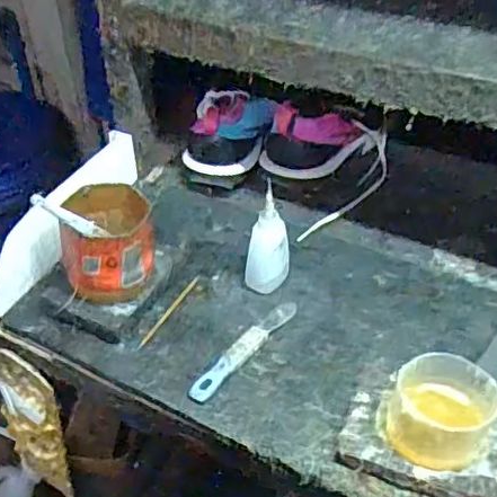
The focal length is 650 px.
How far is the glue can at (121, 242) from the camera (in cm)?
58.6
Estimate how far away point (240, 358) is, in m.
0.548
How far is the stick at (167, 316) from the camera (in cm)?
58.6
